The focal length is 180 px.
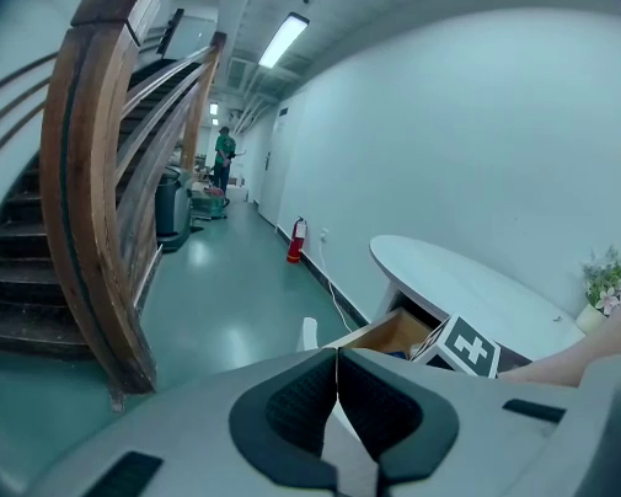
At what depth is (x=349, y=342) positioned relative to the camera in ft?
0.987

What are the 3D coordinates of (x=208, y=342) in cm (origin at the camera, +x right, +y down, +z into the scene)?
(-57.7, 51.1, 91.9)

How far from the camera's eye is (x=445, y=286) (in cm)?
28.3

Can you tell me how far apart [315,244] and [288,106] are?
2.522 meters

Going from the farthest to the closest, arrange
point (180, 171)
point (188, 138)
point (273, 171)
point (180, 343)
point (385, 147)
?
point (273, 171), point (188, 138), point (180, 171), point (385, 147), point (180, 343)

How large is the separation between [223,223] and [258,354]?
229.3 cm

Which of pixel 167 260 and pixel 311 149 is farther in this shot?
pixel 311 149

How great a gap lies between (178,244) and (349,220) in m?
1.656

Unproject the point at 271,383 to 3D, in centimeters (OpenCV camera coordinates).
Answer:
(-1.6, 5.2, 6.3)

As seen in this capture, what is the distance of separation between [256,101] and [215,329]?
4.745 meters

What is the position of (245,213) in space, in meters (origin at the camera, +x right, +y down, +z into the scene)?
(-1.259, -0.675, 3.539)

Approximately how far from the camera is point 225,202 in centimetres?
304.0

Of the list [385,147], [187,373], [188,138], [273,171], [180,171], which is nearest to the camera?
[187,373]

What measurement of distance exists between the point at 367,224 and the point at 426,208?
43.9cm

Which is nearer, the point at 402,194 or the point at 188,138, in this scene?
the point at 402,194

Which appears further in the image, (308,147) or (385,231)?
(308,147)

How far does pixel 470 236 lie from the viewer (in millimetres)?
639

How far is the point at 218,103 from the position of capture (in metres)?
3.994

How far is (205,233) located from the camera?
2255 mm

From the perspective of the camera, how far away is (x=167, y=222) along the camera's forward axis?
1.522 m

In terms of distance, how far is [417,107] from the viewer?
84.7 centimetres

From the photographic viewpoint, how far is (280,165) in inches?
108.93

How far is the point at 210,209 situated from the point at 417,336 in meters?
3.018
